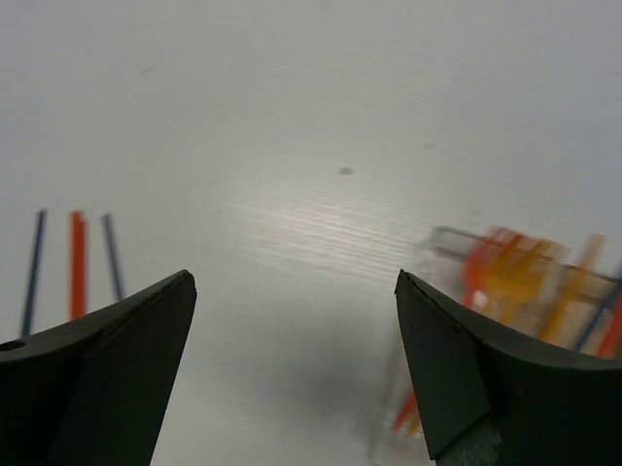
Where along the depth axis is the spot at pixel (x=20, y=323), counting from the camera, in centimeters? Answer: Approximately 33.2 centimeters
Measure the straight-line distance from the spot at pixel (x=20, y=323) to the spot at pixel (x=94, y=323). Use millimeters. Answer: Approximately 321 millimeters
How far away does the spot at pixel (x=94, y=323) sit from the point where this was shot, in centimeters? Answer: Approximately 9.1 centimeters
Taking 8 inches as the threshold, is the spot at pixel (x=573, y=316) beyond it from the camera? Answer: Yes
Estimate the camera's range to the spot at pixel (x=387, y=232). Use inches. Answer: Approximately 12.3 inches
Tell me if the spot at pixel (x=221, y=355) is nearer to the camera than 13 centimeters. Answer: No
